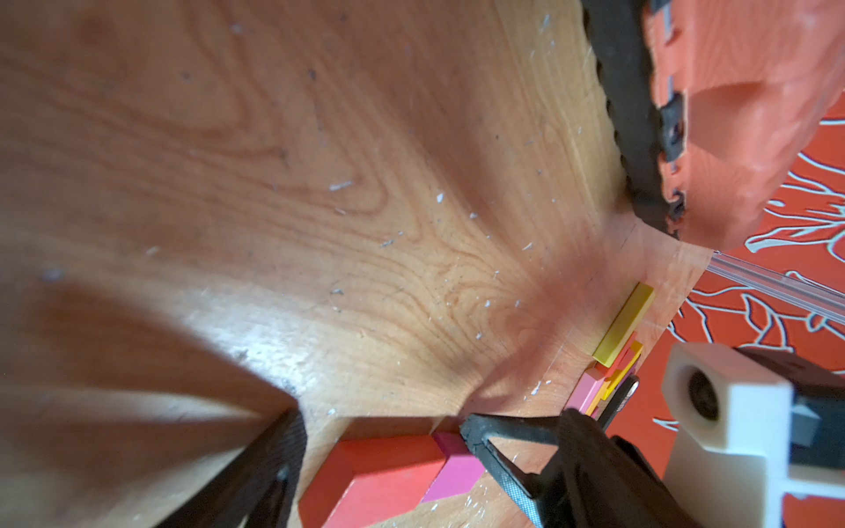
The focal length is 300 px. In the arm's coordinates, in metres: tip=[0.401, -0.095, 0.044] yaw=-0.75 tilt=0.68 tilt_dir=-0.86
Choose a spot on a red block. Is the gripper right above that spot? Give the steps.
Red block: pixel (389, 475)
Going straight down, the gripper lands at: (386, 370)
Gap right in the picture ~ -0.010 m
Gap up in the picture ~ -0.039 m
Picture right, in the arm's axes = (cos(yaw), sin(yaw)) = (cos(-0.75), sin(-0.75)) = (0.732, -0.682)
Picture up, in the arm's axes = (-sin(yaw), cos(yaw)) = (0.682, 0.732)
Move = gap right * picture right + gap up * picture up = -0.010 * (0.732, -0.682) + (-0.039) * (0.682, 0.732) = (-0.034, -0.022) m
New position = tip + move = (0.401, -0.095) + (-0.034, -0.022) = (0.367, -0.117) m
Length of the move = sqrt((-0.034)**2 + (-0.022)**2) = 0.040 m
Lined up (within 0.02 m)? 0.040 >= 0.02, so no
